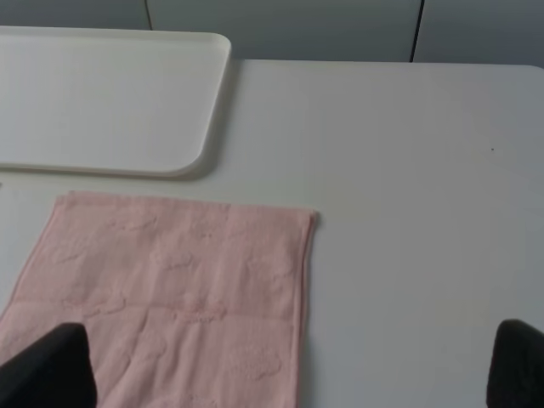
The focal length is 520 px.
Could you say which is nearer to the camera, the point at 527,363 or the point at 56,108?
the point at 527,363

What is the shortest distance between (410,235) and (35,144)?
1.280ft

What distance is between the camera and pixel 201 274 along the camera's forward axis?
1.422ft

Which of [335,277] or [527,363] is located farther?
[335,277]

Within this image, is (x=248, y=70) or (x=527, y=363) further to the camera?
(x=248, y=70)

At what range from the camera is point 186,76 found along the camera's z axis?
0.620 m

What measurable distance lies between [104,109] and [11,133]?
9.8 centimetres

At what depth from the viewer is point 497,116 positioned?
0.572m

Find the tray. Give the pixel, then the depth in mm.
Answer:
(101, 98), 593 mm

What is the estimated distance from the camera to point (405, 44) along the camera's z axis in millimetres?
696

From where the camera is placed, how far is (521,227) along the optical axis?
1.544 feet

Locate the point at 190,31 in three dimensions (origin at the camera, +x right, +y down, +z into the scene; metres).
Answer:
(-0.107, -0.223, 0.666)

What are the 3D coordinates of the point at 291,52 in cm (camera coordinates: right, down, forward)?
(2.4, -21.3, 72.0)

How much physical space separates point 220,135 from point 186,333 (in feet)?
0.756

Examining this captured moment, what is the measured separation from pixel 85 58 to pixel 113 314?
1.210ft

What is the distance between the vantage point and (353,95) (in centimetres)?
59.3

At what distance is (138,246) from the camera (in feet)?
1.489

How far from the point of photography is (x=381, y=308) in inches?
16.37
